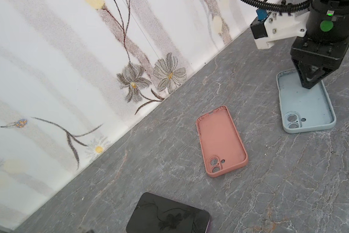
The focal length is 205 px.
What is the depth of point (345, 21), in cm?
25.3
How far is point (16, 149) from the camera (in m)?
0.494
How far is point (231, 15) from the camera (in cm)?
63.7
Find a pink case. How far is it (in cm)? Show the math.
Position in the image: (222, 142)
Edge pixels: (201, 148), (238, 134)
Span in pixels = sqrt((238 - 201)^2 + (148 - 134)^2) = 40 px
True span ≈ 7.5 cm
Distance = focal length * true span / span in pixels = 205 * 7.5 / 40 = 38.4 cm
